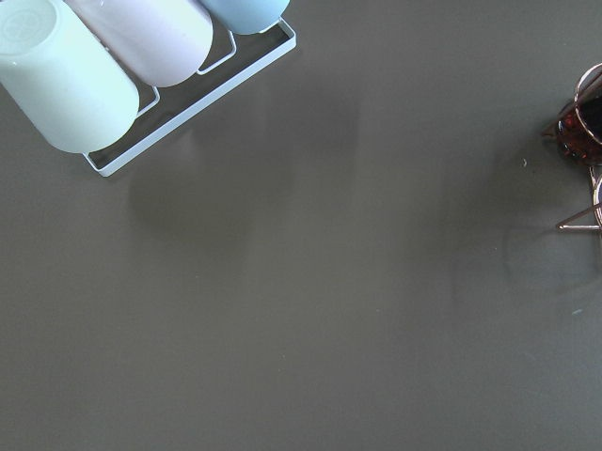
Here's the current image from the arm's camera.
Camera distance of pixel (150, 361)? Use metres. around 0.355 metres
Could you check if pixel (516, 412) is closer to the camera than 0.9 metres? yes
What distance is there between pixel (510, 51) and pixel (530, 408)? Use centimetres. around 33.0 centimetres
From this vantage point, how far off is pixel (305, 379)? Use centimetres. around 35.1 centimetres
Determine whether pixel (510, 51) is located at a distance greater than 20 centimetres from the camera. yes
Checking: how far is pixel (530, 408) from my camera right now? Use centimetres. around 34.5 centimetres
